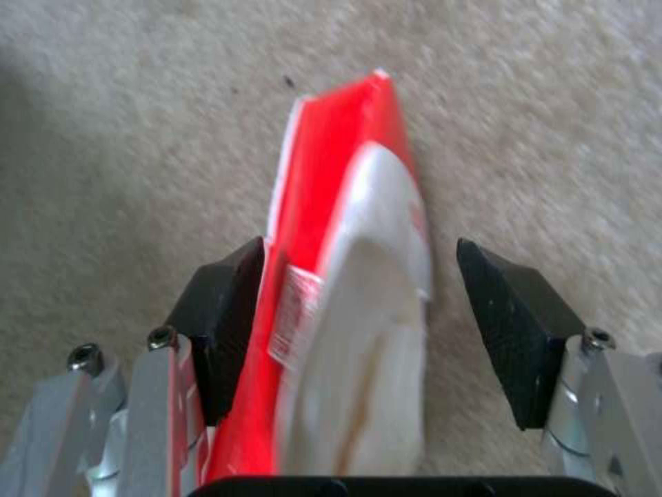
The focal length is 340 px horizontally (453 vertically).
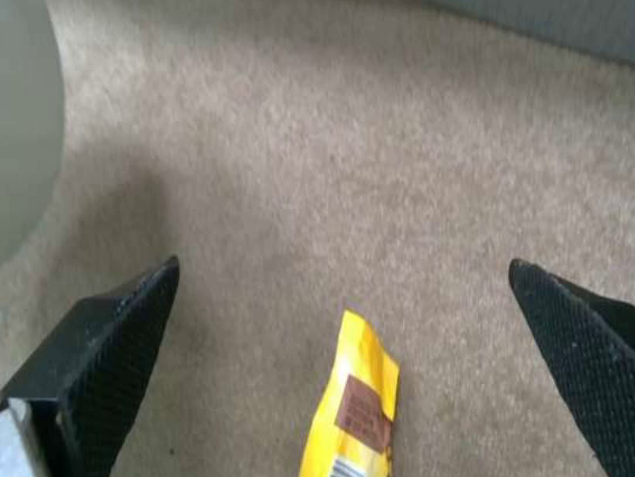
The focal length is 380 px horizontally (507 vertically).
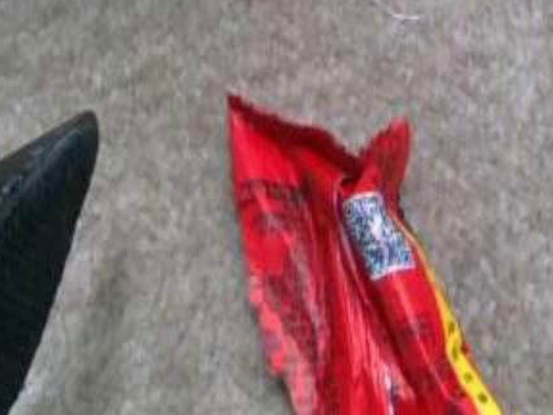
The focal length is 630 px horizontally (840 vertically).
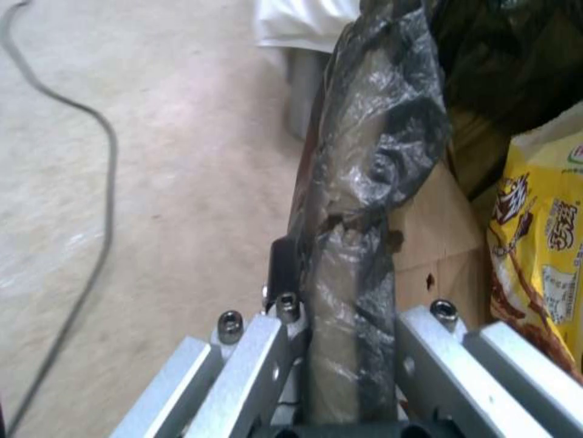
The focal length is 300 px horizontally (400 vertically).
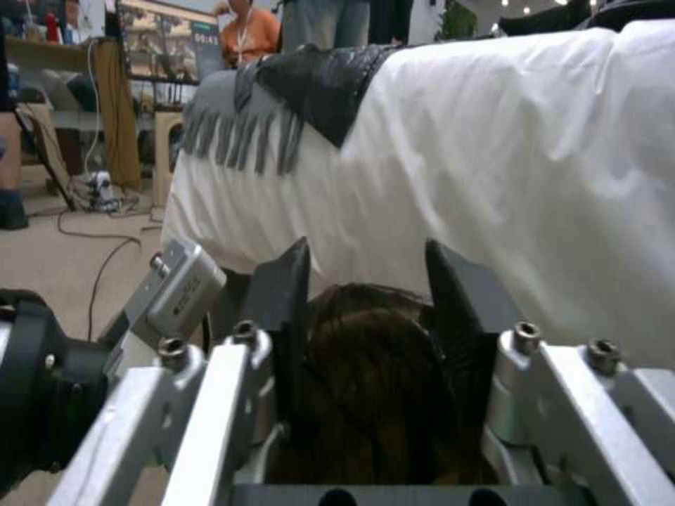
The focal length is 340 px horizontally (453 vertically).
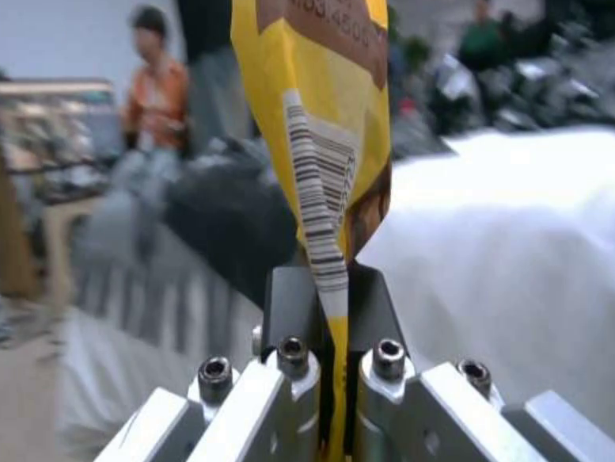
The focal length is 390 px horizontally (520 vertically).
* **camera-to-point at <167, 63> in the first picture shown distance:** 22.6 cm
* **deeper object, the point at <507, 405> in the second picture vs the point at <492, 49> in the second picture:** The point at <492, 49> in the second picture
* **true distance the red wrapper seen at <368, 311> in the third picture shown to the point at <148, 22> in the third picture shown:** 9.3 cm
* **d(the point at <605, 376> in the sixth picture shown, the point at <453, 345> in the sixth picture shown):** 8.0 cm
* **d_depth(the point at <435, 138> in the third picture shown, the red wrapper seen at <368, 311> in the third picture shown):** 3.7 cm
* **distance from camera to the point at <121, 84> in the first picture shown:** 23.1 cm
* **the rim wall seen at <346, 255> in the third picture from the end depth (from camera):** 10.1 cm
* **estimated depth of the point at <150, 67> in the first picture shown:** 22.8 cm
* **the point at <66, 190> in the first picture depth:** 23.0 cm
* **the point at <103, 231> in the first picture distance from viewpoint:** 22.0 cm
